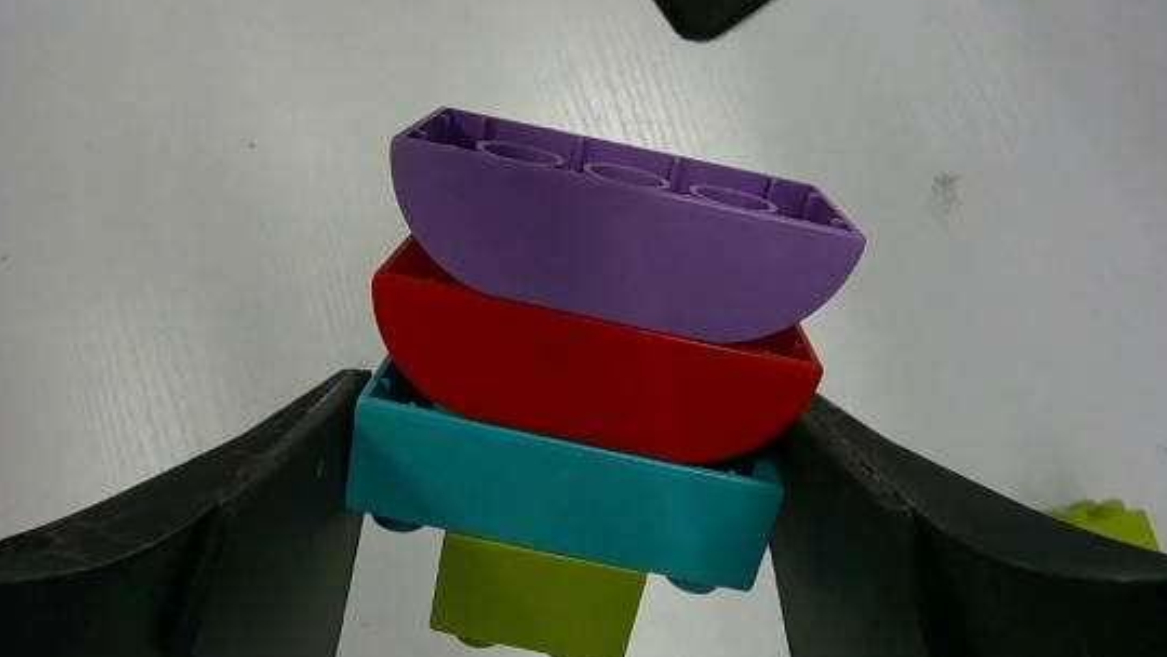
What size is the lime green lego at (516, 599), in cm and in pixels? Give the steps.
Real span ≈ 3.0 cm
Edges: (437, 583), (632, 624)
Span in the image = √((632 - 437)² + (624 - 583)²) = 199 px
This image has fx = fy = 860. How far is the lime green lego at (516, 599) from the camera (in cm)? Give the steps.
Distance from the camera = focal length × real span / span in the image = 860 × 3.0 / 199 = 13.0 cm
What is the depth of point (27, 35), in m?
0.374
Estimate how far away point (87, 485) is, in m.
0.324
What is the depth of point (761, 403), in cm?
11.6
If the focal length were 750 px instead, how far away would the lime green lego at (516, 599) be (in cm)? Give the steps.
Distance from the camera = focal length × real span / span in the image = 750 × 3.0 / 199 = 11.3 cm
